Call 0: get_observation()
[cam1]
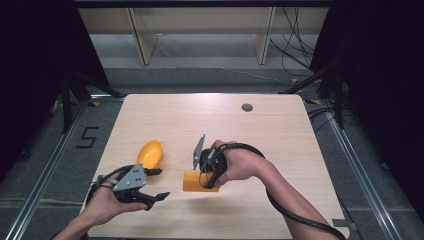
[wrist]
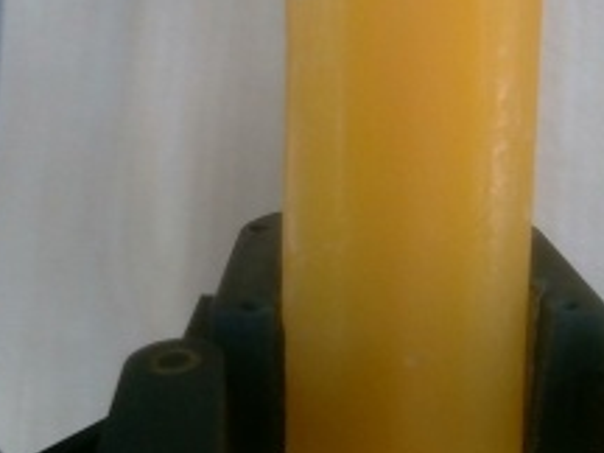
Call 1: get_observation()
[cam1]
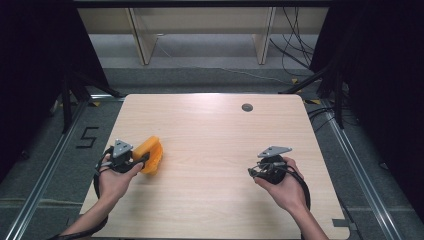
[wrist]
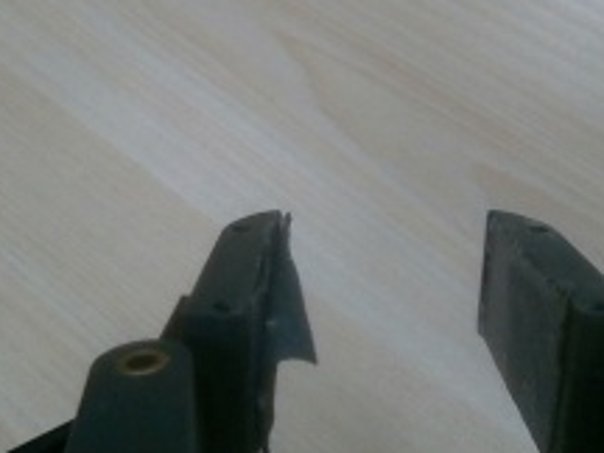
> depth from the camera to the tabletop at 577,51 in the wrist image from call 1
I'd say 213 mm.
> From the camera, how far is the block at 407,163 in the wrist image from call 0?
Roughly 71 mm.
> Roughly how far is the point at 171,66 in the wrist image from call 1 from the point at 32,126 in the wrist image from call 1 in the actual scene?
Around 52 mm.
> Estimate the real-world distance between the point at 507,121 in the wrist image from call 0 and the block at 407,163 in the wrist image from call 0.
Roughly 13 mm.
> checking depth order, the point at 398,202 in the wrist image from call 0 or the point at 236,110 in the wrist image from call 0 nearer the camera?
The point at 398,202 in the wrist image from call 0, it seems.
